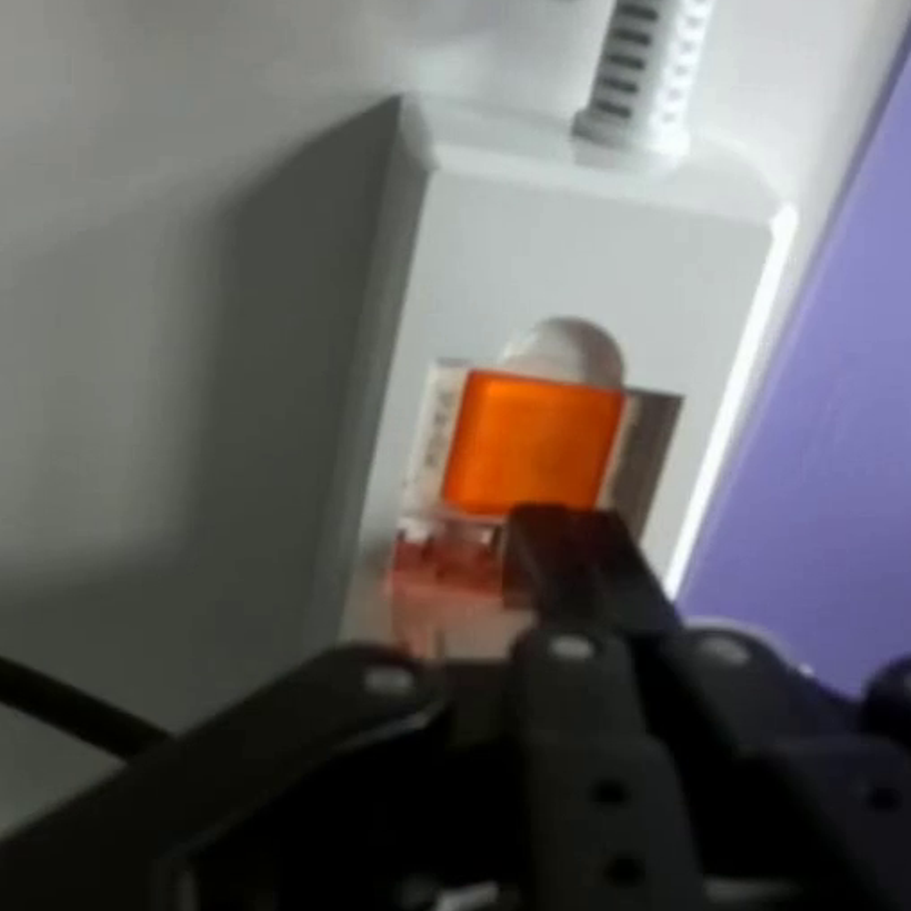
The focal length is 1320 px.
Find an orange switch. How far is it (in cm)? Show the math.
Position in the image: (533, 445)
Edges: (455, 438), (609, 461)
Size in pixels = √((609 - 455)² + (461 - 438)²) = 156 px
Real size ≈ 2.1 cm
Distance = focal length × real size / size in pixels = 1320 × 2.1 / 156 = 17.8 cm
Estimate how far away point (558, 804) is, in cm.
9.6
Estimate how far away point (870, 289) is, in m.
0.203
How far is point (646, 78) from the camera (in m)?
0.169
